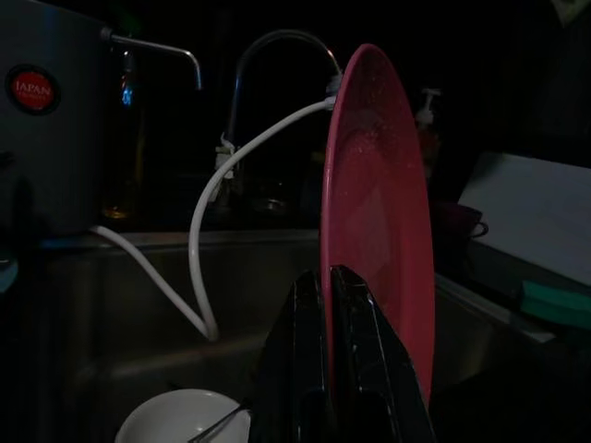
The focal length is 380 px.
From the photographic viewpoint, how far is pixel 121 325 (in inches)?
19.40

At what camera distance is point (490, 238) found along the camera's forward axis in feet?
2.48

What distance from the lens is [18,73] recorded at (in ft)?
1.21

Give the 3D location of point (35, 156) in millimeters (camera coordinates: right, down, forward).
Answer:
(-284, -69, 397)

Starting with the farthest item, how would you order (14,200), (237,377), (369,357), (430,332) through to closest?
(237,377)
(14,200)
(430,332)
(369,357)

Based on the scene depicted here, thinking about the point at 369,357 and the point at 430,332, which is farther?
the point at 430,332

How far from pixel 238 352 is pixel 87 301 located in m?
0.24

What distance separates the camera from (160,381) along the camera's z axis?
51.4 centimetres

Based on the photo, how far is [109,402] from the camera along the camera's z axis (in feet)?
1.51

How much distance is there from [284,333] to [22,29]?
0.44m

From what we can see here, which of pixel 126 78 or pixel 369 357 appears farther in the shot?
pixel 126 78

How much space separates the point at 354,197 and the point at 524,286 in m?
0.46

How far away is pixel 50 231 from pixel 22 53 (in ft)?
0.61

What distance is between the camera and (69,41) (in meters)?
0.38

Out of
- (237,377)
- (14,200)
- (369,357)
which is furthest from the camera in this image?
(237,377)

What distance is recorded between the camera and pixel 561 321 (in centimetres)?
48.0

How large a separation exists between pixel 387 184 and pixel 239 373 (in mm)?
459

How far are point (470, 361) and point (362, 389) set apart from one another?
0.53 m

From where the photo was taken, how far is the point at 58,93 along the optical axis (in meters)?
0.39

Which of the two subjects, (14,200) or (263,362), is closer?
(263,362)

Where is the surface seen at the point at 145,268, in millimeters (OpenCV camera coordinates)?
(-196, 60, 473)

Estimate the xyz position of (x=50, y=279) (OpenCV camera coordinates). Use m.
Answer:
(-0.281, 0.066, 0.416)

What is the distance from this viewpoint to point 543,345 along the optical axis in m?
0.43
